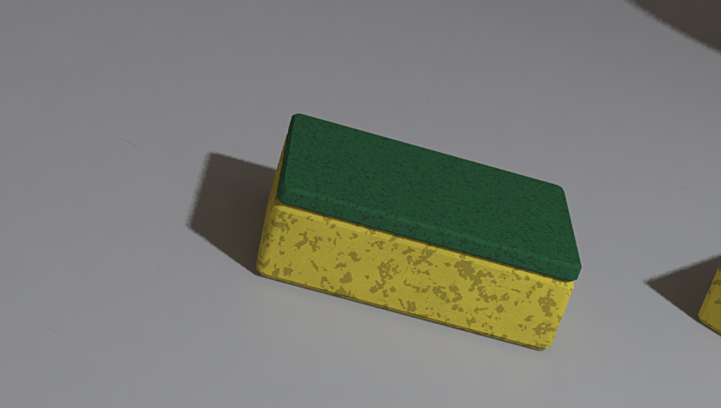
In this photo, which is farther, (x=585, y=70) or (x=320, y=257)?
(x=585, y=70)

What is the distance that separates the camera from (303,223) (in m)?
0.475

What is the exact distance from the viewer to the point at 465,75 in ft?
2.340

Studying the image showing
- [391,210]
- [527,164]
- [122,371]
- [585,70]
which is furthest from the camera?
[585,70]

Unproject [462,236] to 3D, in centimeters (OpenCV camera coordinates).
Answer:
(3.1, 1.0, 47.6)

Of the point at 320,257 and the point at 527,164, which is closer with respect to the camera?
the point at 320,257

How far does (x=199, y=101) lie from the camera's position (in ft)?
1.954

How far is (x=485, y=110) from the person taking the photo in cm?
67.8

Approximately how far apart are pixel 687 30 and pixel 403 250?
1.537 feet

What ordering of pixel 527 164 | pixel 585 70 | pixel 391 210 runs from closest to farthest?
pixel 391 210, pixel 527 164, pixel 585 70

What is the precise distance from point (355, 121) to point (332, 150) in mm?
119

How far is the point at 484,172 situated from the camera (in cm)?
52.6

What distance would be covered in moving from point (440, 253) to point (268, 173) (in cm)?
9.9

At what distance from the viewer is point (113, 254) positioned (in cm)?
47.0

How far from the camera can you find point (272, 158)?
1.862 ft

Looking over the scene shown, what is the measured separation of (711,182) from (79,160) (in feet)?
0.957

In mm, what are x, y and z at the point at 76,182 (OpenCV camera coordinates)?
(-92, -7, 506)

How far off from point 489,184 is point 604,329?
62 mm

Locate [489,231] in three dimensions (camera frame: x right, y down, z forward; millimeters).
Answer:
(40, 9, 483)

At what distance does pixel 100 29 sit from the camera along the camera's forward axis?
634 millimetres

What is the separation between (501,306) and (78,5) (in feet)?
0.847

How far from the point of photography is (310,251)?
47.9 cm
